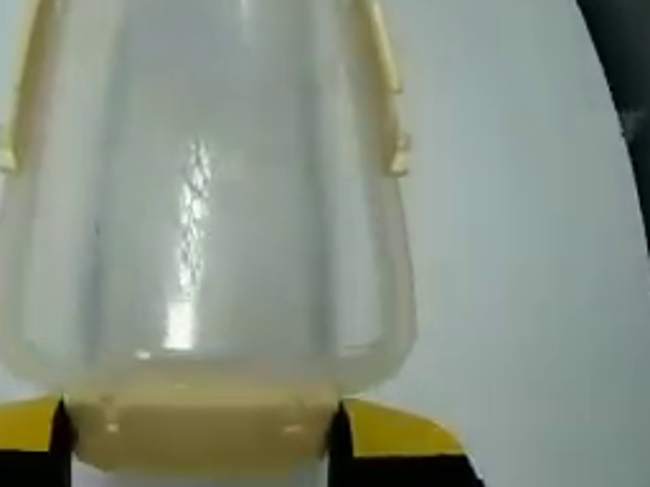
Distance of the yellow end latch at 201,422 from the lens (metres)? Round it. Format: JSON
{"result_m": 0.11}
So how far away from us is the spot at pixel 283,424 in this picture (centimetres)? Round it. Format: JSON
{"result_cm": 12}
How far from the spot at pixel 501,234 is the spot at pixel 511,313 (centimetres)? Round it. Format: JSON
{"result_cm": 4}
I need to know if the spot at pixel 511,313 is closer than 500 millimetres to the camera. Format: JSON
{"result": true}
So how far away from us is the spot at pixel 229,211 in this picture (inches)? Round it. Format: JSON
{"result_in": 8}
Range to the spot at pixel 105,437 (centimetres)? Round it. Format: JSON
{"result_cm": 11}
